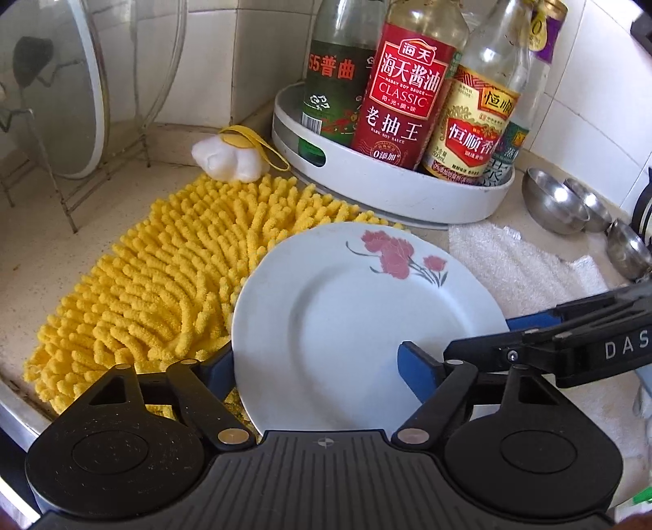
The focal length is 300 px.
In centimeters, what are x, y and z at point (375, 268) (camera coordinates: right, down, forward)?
(3.2, -0.5, 18.8)

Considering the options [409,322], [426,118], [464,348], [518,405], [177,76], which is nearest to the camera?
[518,405]

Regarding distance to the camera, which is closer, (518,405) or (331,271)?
(518,405)

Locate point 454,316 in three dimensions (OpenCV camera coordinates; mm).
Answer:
(82, 25, 179)

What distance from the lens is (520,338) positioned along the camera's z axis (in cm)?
11.7

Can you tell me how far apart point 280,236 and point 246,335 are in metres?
0.10

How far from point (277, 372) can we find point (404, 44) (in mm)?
217

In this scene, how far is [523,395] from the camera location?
3.01 inches

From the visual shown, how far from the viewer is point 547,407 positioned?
0.194 feet

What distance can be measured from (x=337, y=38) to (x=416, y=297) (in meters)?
0.21

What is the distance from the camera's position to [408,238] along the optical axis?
20.2cm

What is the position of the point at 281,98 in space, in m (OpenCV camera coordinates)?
(-0.051, -0.208, 0.314)

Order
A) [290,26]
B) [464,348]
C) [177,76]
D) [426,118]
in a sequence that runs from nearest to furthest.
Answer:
[464,348] < [426,118] < [177,76] < [290,26]

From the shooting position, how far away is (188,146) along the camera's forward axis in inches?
10.79

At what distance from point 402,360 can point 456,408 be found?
7.5 centimetres

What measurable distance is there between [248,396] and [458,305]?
0.450 feet

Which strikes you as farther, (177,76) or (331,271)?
(177,76)

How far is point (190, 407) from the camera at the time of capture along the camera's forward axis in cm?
6.9

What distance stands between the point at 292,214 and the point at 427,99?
5.38 inches

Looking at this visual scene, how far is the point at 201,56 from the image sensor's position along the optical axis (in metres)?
0.21

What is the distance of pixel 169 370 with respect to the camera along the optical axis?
90 mm

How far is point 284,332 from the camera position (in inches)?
5.81

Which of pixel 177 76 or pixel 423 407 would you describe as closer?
pixel 423 407
